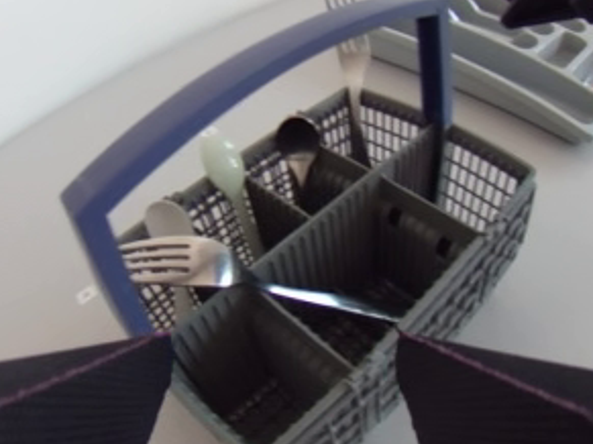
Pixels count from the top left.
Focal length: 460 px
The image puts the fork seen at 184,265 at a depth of 196 mm.
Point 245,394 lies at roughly 272 mm from the camera.
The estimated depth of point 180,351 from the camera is 210 mm.
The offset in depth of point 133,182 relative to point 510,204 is -91 mm.
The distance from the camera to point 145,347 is 87 mm.
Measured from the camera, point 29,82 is 581 mm away.
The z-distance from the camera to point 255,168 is 288 mm.
